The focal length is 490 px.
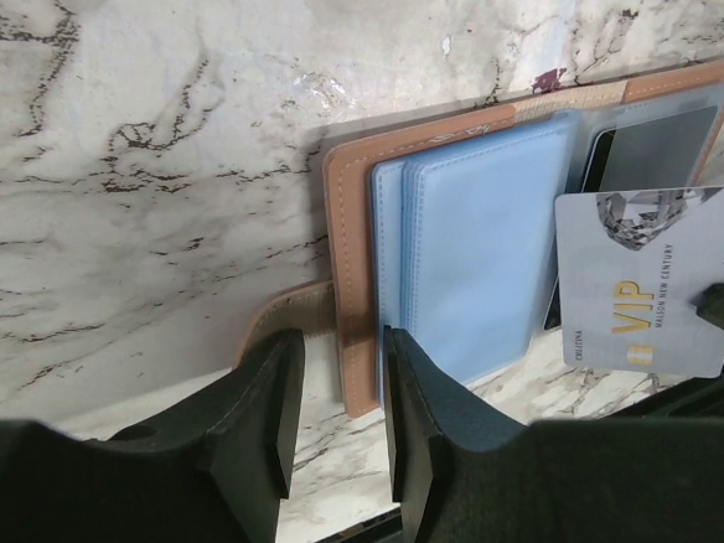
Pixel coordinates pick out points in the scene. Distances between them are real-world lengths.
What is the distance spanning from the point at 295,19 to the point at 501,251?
89mm

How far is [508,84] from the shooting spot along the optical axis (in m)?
0.137

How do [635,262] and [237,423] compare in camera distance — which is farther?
[635,262]

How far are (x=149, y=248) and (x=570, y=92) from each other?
0.412 ft

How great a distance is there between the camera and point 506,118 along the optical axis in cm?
13.6

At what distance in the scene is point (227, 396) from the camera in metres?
0.091

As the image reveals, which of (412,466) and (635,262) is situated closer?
(412,466)

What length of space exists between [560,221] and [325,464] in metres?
0.132

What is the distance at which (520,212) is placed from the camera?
0.147 meters

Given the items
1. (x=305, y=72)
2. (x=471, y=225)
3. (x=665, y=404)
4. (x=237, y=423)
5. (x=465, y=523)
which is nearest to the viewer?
(x=465, y=523)

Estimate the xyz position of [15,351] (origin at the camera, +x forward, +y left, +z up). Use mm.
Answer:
(115, 83, -19)

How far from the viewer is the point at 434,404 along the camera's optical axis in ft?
0.284

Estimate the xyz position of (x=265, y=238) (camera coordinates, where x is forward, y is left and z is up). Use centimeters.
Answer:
(12.9, 2.5, 0.9)

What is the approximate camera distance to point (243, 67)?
10.4 centimetres

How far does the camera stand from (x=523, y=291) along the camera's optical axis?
168mm

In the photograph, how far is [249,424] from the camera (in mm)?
91

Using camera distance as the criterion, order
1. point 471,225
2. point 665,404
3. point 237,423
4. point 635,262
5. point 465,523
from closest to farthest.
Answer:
1. point 465,523
2. point 237,423
3. point 471,225
4. point 635,262
5. point 665,404

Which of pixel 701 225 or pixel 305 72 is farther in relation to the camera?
pixel 701 225

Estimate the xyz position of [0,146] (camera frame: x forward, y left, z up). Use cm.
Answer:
(9.2, 6.9, 2.4)

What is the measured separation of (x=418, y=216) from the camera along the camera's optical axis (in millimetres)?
128

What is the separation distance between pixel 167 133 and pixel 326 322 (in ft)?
0.245

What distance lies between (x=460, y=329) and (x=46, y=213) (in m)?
0.120

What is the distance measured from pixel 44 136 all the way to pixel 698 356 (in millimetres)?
208
